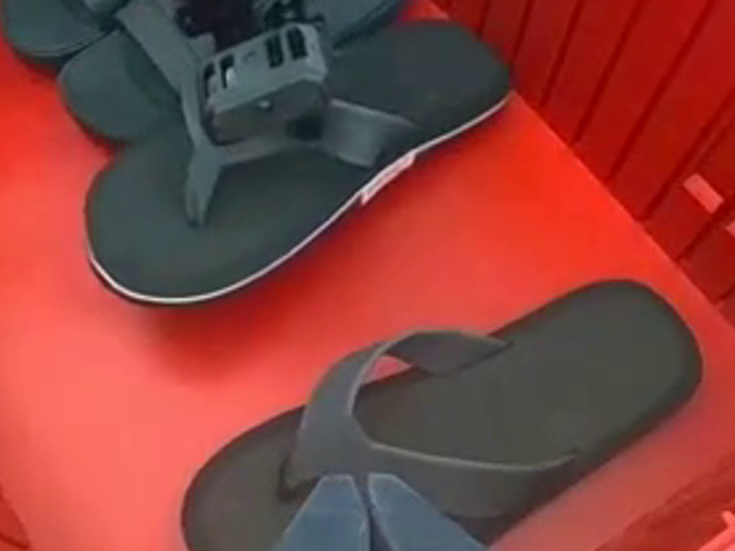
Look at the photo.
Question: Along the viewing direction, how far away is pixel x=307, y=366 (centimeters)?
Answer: 47.9 cm

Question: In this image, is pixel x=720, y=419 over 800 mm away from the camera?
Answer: No

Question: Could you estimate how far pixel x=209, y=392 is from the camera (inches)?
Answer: 18.5 in

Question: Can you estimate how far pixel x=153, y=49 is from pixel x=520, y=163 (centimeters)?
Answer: 22.8 cm

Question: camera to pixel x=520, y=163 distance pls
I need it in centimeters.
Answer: 53.5 cm

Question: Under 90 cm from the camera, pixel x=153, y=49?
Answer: Yes

